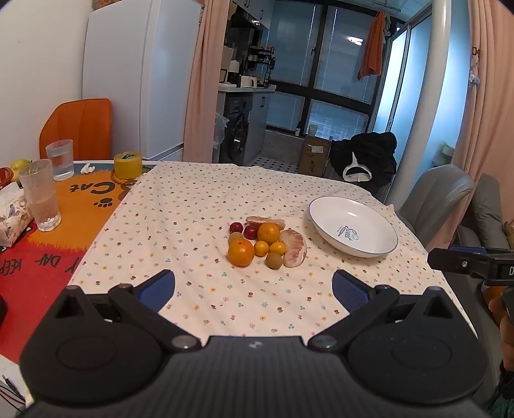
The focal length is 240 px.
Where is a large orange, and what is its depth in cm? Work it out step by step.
Location: (241, 252)
Endpoints: (237, 266), (245, 239)
Size in pixels = √((245 - 237)² + (266 - 239)²) = 28 px
True size ≈ 4.4 cm
Distance from the camera = focal length · true size / size in pixels = 240 · 4.4 / 28 = 37.7 cm
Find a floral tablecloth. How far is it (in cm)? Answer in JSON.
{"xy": [193, 206], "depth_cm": 49.0}
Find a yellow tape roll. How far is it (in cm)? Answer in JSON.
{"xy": [128, 164], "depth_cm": 54.2}
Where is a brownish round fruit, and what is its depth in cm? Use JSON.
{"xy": [274, 260], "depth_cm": 37.0}
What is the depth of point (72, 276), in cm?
27.4
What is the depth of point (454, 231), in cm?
108.2
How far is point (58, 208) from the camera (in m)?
0.38
